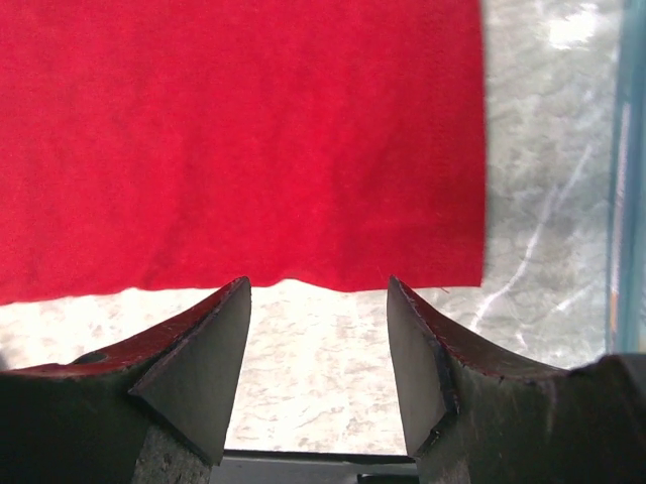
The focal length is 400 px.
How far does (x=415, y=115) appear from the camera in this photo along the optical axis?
7.60 inches

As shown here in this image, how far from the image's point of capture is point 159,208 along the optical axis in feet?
0.782

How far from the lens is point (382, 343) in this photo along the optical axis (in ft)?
0.795

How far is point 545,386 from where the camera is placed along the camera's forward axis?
42 millimetres

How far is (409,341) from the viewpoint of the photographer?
10.4cm

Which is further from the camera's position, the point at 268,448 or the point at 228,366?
the point at 268,448

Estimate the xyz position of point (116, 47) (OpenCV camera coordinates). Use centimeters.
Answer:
(-11.5, -10.3, 21.0)

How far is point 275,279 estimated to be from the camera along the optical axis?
0.241 meters

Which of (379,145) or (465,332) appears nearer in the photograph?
(465,332)

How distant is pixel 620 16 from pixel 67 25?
26.8 centimetres

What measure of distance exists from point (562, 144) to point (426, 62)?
0.075 m

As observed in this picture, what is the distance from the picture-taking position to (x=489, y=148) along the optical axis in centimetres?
19.3

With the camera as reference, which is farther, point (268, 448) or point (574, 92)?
point (268, 448)

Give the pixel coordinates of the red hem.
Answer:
[254, 281]

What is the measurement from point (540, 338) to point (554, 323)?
12 millimetres

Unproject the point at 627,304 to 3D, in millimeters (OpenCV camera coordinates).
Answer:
(155, 33, 205)

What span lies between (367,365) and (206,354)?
0.168 m

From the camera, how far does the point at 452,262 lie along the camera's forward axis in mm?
216
